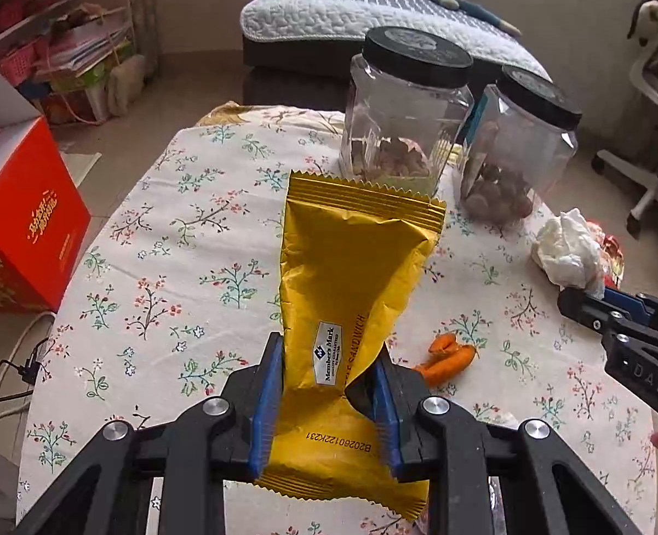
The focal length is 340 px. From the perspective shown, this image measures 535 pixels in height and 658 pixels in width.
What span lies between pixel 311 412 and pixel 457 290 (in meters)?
0.221

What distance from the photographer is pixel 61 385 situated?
0.652ft

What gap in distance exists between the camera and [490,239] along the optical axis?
0.327 metres

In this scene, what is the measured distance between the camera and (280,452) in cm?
9.6

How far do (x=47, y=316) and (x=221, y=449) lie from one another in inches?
25.70

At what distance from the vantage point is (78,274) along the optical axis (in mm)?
261

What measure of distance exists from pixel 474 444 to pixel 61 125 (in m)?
1.354

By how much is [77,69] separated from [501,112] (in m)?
1.011

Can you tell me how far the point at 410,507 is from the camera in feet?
0.300

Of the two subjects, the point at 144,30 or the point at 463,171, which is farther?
the point at 144,30

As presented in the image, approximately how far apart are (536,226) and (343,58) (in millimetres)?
393

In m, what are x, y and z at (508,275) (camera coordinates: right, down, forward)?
(0.179, 0.009, 0.303)

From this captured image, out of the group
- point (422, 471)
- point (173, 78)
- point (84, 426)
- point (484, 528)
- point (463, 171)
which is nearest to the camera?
point (484, 528)

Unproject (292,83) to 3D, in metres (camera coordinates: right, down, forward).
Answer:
(-0.064, -0.329, 0.539)

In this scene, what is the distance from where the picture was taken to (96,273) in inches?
10.33

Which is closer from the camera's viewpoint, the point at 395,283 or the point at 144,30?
the point at 395,283

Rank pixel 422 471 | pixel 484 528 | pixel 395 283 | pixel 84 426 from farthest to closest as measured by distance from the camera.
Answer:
pixel 84 426, pixel 395 283, pixel 422 471, pixel 484 528

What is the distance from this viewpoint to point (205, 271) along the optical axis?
277 mm

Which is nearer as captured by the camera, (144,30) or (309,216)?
(309,216)

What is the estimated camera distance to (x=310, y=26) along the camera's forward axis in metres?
0.448

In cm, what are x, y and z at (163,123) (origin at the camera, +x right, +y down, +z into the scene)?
(-48.6, -42.1, 84.4)

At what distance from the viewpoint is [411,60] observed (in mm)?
205

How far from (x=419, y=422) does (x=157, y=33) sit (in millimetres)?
1385
